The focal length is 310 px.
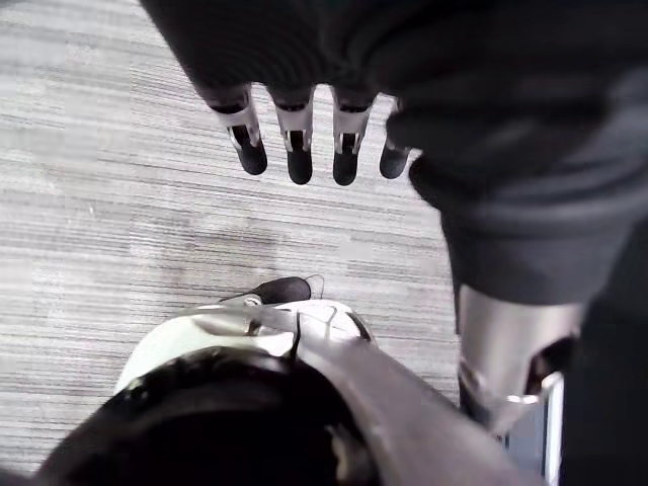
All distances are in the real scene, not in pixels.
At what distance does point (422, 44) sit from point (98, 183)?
636 millimetres

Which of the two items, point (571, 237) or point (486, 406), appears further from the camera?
point (486, 406)

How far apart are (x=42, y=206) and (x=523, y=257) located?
0.692 metres

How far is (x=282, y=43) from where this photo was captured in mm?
71

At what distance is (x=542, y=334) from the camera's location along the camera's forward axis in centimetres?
7.2

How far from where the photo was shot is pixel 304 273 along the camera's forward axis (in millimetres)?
579

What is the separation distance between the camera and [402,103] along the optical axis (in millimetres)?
67

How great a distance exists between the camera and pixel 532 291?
0.223 feet

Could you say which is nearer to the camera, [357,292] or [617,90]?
[617,90]

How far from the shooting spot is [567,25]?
0.040 m

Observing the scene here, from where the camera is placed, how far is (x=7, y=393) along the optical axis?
19.00 inches

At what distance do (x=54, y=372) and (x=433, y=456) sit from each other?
648 millimetres

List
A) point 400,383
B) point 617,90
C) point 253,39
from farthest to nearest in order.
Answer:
1. point 400,383
2. point 253,39
3. point 617,90

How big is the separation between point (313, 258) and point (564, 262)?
1.723ft

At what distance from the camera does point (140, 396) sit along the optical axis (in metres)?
0.122

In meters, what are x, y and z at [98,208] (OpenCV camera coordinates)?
(-0.399, -0.075, 0.523)

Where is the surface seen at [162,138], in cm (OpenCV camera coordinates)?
(-30.5, -20.3, 54.9)

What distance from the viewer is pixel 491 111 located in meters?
0.056

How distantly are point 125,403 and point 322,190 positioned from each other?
512 mm

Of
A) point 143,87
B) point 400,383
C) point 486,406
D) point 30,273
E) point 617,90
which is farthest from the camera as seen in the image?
point 143,87

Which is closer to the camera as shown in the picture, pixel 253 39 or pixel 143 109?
pixel 253 39

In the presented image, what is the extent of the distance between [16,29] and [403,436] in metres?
0.835

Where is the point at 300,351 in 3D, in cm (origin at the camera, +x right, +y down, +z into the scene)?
(-1.6, 4.9, 14.9)
